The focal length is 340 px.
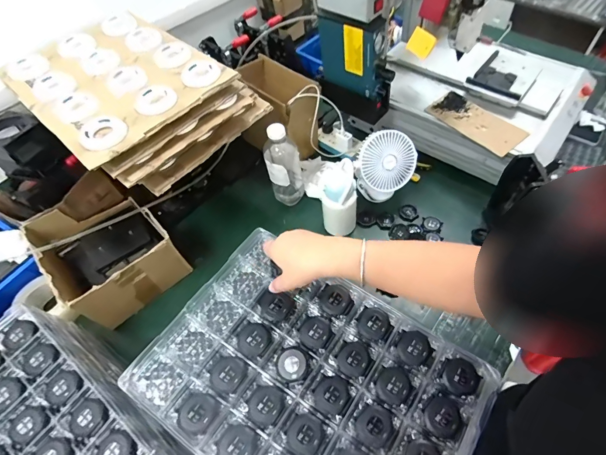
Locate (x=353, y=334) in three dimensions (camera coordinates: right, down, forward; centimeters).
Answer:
(7.9, 16.3, 51.0)

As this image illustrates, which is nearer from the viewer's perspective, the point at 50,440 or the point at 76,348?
the point at 50,440

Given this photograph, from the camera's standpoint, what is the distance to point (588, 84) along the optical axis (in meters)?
0.944

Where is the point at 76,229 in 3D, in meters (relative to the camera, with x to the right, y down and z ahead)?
(-0.533, 0.006, 0.881)

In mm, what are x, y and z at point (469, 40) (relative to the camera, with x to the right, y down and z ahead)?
(388, -433, 747)

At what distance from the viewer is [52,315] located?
26.78 inches

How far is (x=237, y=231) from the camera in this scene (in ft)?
3.014

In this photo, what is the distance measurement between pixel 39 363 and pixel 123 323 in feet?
0.765

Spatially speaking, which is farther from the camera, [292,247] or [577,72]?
[577,72]

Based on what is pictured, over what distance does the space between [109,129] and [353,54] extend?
0.529 metres

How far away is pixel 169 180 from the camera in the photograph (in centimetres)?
70.1

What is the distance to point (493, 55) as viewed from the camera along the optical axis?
1.007m

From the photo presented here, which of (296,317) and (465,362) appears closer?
(465,362)

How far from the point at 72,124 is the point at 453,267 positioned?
68.8 centimetres

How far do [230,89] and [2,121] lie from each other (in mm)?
509

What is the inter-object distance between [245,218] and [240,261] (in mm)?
361

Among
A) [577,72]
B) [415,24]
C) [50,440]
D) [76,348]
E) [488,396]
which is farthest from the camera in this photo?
[577,72]

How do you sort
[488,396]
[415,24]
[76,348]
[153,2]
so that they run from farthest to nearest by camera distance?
[153,2] → [415,24] → [76,348] → [488,396]

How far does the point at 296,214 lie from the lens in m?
0.945

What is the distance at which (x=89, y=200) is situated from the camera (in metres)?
0.930

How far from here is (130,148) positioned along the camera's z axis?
2.038 feet

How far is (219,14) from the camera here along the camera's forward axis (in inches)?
48.67

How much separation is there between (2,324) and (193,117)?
1.558 ft
